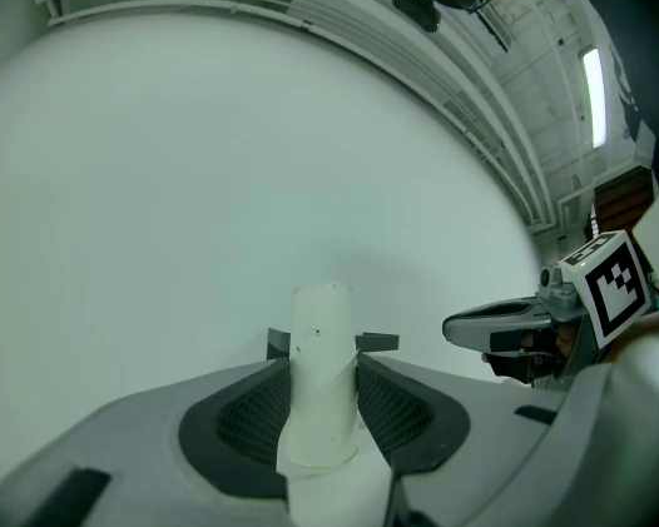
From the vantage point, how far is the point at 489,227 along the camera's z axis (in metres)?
0.938

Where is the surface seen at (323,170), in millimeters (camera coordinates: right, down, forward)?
(-11, -207, 395)

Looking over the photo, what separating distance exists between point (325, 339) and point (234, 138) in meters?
0.406

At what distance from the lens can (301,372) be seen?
104 millimetres

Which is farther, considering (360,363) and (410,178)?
(410,178)

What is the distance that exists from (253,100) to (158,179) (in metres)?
0.313

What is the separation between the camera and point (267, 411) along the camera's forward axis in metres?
0.083

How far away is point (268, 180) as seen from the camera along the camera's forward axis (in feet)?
1.063

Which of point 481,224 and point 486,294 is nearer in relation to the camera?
point 486,294

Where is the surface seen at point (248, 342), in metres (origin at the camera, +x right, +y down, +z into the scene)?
(-0.114, 0.114, 0.245)

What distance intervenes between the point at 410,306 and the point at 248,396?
411 millimetres

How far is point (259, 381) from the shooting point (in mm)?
82

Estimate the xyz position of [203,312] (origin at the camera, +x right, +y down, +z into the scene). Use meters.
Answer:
(-0.173, 0.069, 0.225)

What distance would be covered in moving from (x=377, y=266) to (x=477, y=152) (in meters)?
1.978

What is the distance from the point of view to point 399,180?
1.742ft

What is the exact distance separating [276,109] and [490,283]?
3.448 feet

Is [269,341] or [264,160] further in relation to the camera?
[264,160]

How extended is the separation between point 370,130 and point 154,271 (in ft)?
2.245

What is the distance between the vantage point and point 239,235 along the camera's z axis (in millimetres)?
276

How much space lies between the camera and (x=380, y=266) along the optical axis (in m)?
0.399

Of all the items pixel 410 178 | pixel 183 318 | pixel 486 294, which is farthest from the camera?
pixel 486 294

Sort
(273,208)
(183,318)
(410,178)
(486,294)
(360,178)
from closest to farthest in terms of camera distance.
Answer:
(183,318) < (273,208) < (360,178) < (410,178) < (486,294)

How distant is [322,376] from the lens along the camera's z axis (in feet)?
0.332
